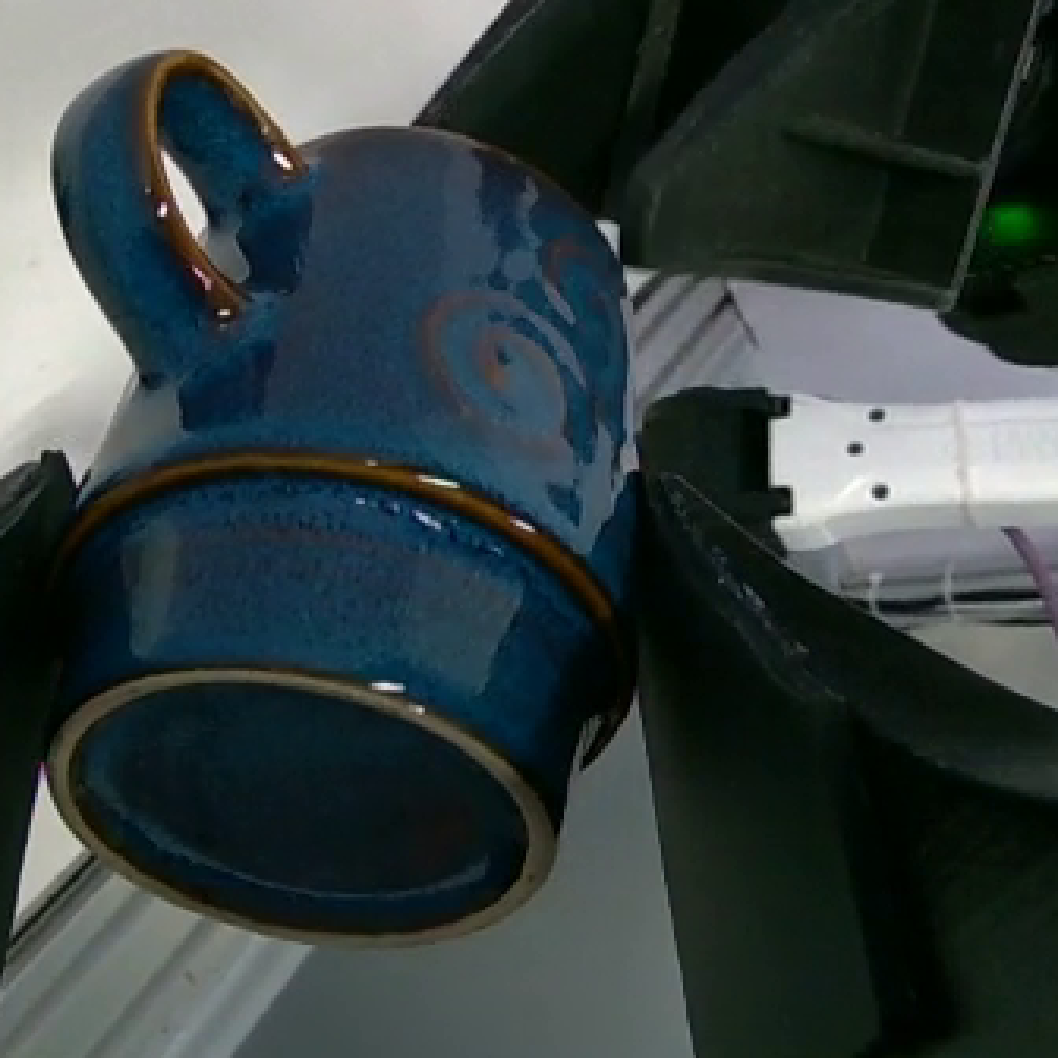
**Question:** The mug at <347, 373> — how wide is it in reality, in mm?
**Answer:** My estimate is 57 millimetres.

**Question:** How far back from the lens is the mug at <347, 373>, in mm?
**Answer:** Estimated at 120 millimetres.

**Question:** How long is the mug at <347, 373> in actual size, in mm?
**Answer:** Around 93 millimetres, longest side.

